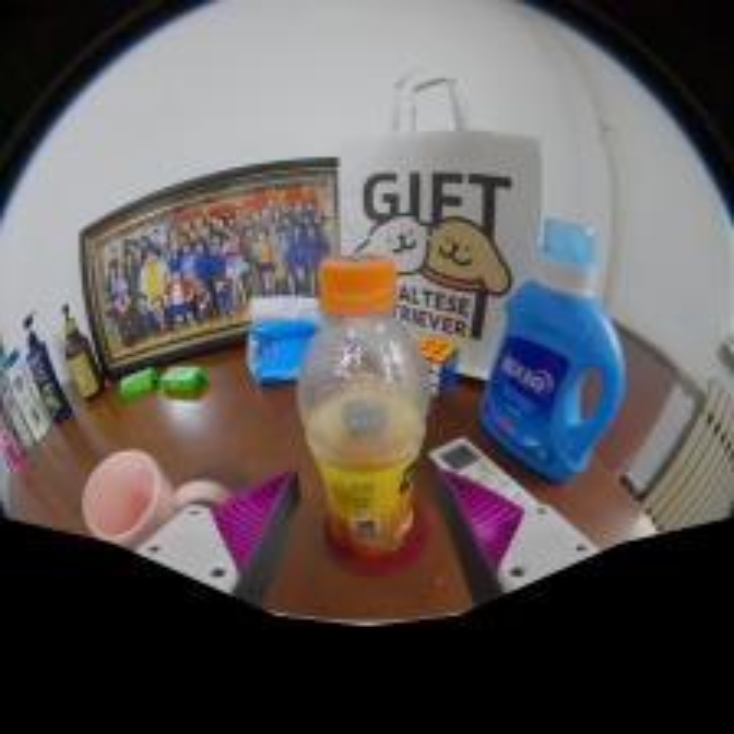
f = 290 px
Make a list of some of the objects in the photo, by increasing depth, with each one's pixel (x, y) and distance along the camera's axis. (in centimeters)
1. white remote control: [545, 542], 6.6 cm
2. plastic drink bottle: [362, 378], 11.4 cm
3. red round coaster: [365, 565], 19.3 cm
4. blue detergent bottle: [555, 332], 20.5 cm
5. white gift bag: [457, 214], 31.1 cm
6. rubik's cube: [440, 355], 36.5 cm
7. small green box: [139, 381], 39.7 cm
8. small green box: [178, 378], 39.9 cm
9. blue tissue pack: [276, 348], 40.6 cm
10. framed group photo: [172, 273], 43.6 cm

